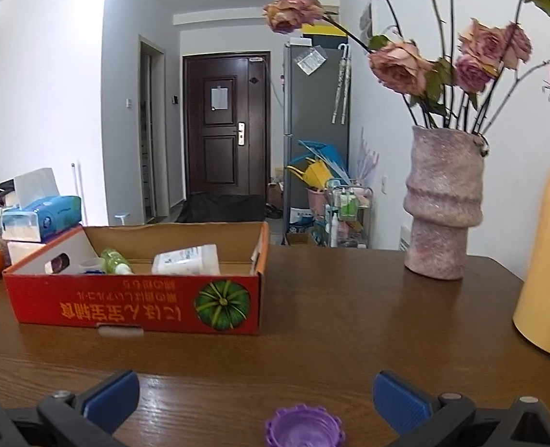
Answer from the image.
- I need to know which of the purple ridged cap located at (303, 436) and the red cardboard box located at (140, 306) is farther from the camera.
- The red cardboard box.
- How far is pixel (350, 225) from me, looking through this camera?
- 2.10 metres.
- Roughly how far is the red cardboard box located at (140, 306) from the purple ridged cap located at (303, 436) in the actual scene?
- 0.23 metres.
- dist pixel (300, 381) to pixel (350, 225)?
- 1.85 metres.
